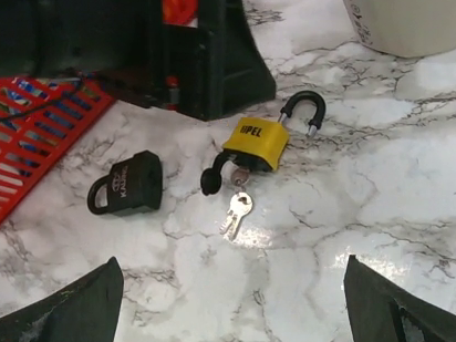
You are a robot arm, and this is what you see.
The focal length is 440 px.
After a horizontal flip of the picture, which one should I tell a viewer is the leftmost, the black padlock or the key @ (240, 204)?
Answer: The key.
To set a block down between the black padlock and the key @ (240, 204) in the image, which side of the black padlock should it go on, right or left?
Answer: Right.
